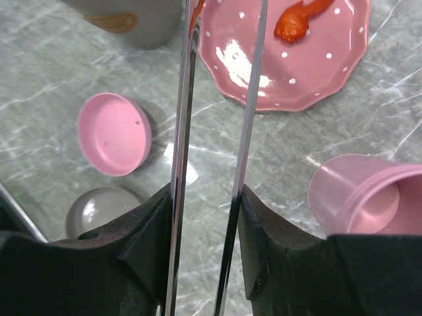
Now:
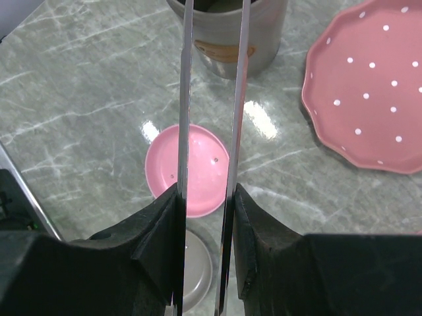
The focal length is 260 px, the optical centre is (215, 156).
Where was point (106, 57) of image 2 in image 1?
[37, 45]
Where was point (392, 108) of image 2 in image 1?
[283, 54]
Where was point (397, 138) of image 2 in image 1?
[291, 81]
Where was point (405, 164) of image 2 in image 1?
[298, 103]
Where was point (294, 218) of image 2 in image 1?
[213, 166]
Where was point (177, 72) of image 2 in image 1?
[98, 49]
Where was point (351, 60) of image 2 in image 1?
[242, 14]
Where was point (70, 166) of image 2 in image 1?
[22, 148]
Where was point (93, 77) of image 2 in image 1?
[29, 65]
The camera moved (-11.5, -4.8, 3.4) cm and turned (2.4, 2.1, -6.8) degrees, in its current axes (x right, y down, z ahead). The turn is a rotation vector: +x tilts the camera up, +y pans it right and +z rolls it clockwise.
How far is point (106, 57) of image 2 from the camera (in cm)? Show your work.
Match in image 1: (37, 45)
Lens distortion: small
With the camera's turn undone = (37, 45) rotated by (-2.4, -2.1, 6.8) degrees = (40, 34)
Parallax in x = 40 - 106 = -66 px
Pixels from centre = 40 - 215 = -175 px
Depth = (focal length · move right - pixels from centre · move ahead) / parallax = (260 · (-11.5) - (-175) · 3.4) / (-66) = (-2990 - (-595)) / (-66) = -2395 / (-66) = 36.3 cm
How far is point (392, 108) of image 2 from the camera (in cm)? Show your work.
Match in image 1: (283, 54)
Lens distortion: small
With the camera's turn undone = (283, 54) rotated by (-2.4, -2.1, 6.8) degrees = (283, 75)
Parallax in x = 283 - 392 = -109 px
Pixels from centre = 283 - 215 = 68 px
Depth = (focal length · move right - pixels from centre · move ahead) / parallax = (260 · (-11.5) - 68 · 3.4) / (-109) = (-2990 - 231.2) / (-109) = -3221.2 / (-109) = 29.6 cm
